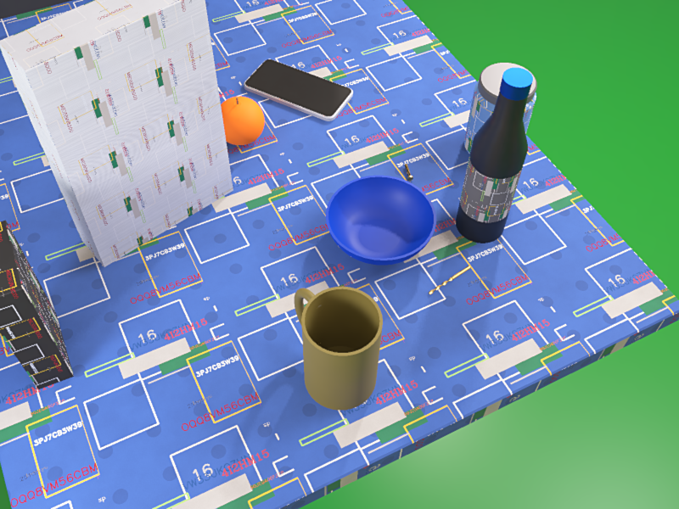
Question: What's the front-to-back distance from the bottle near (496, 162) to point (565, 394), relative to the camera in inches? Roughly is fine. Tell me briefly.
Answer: 37 inches.

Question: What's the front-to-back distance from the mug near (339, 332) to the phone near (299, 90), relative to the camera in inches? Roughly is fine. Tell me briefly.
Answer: 10 inches.

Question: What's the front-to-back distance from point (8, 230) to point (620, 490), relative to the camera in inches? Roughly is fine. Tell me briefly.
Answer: 35 inches.

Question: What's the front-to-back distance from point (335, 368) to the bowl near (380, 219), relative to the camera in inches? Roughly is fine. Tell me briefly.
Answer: 9 inches.

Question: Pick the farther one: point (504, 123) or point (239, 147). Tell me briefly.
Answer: Looks like point (239, 147).

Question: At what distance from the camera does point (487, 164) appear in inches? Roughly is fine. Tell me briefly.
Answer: 32 inches, roughly.

